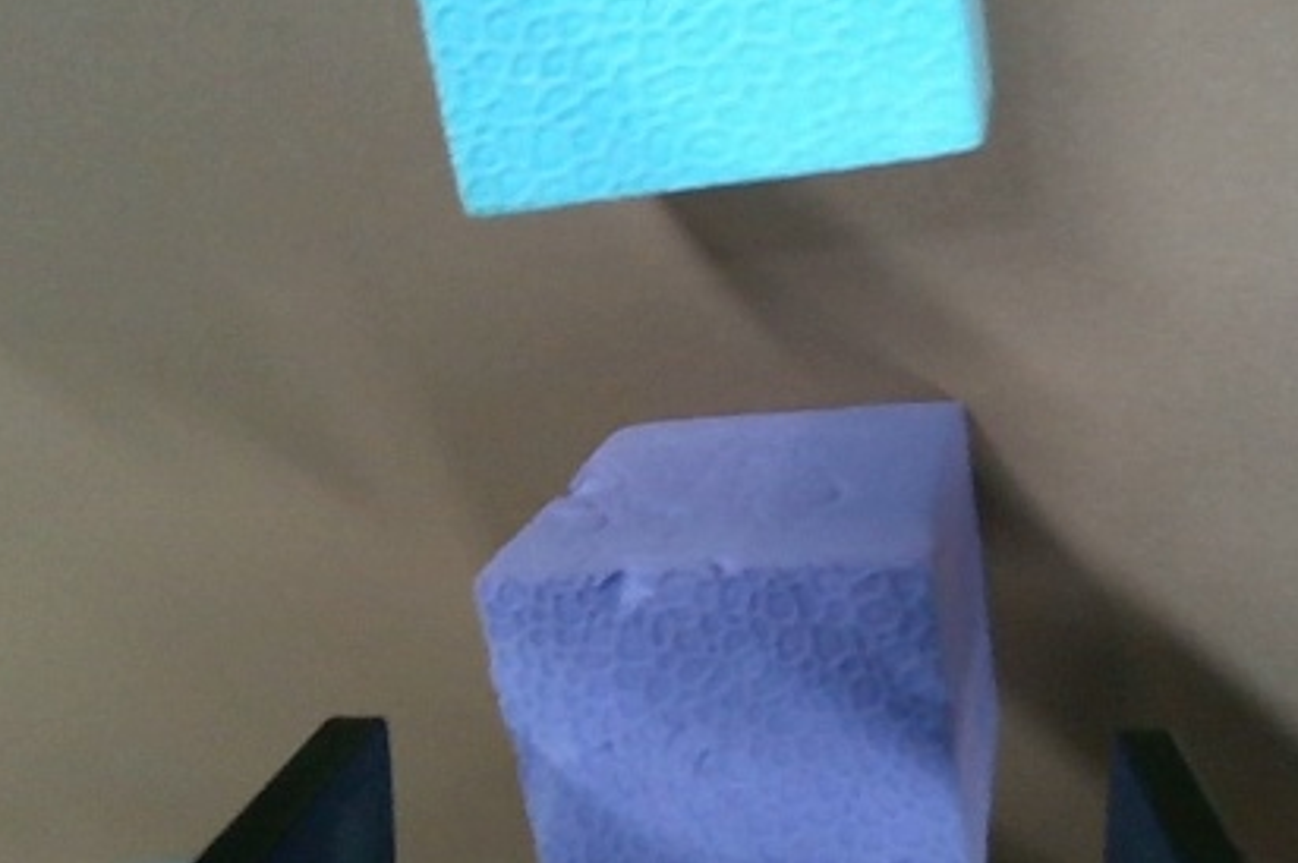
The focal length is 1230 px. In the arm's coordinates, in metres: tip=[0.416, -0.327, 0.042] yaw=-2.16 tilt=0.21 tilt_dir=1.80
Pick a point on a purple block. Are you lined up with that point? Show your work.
Purple block: at (751, 732)
Where the gripper would land: (752, 790)
Error right in the picture ≈ 0.002 m
Error up in the picture ≈ 0.015 m
Picture right, in the arm's axes = (cos(yaw), sin(yaw)) = (cos(-2.16), sin(-2.16)) = (-0.556, -0.831)
Picture up, in the arm's axes = (-sin(yaw), cos(yaw)) = (0.831, -0.556)
Move = error right × picture right + error up × picture up = 0.002 × (-0.556, -0.831) + 0.015 × (0.831, -0.556) = (0.011, -0.010) m
Goal = tip + move = (0.416, -0.327) + (0.011, -0.010) = (0.427, -0.337) m
Length of the move = √(0.011² + (-0.010)²) = 0.015 m
Lined up (within 0.02 m)? 0.015 < 0.02, so yes
